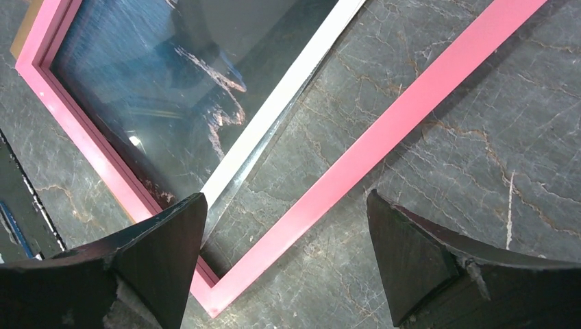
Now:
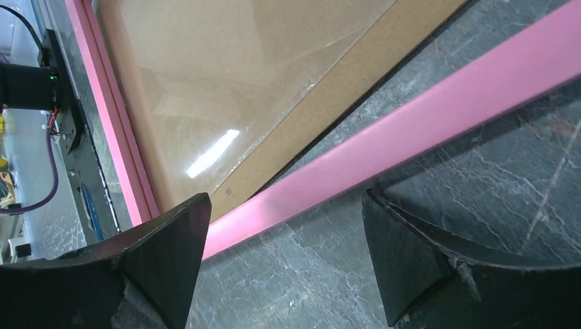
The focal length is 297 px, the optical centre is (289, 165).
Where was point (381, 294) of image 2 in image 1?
on the gripper
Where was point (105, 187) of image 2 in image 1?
[34, 194]
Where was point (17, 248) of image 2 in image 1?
out of view
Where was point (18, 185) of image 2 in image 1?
out of view
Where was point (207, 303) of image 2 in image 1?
hidden
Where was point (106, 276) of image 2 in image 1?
on the gripper
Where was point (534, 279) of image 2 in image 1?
on the gripper
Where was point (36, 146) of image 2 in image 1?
out of view
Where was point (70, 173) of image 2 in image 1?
out of view
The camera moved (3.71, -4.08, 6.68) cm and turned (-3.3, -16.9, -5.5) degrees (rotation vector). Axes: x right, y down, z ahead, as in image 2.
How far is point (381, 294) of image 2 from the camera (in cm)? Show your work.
Match in image 1: it moves with the camera, so can't triangulate
Depth by eye ~ 11.9 cm
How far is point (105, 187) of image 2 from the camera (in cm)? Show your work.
Match in image 1: (34, 194)
Lens distortion: small
Without the rotation = (34, 194) rotated by (3.3, 16.9, 5.5) degrees = (158, 157)
Shift in x = 158 - 105 = 53 px
Pixels from centre = 158 - 289 = -131 px
Depth = (focal length * move right - pixels from centre * move ahead) / shift = (297 * 3.71 - (-131) * 6.68) / 53 = (1101.87 - (-875.08)) / 53 = 1976.95 / 53 = 37.3 cm
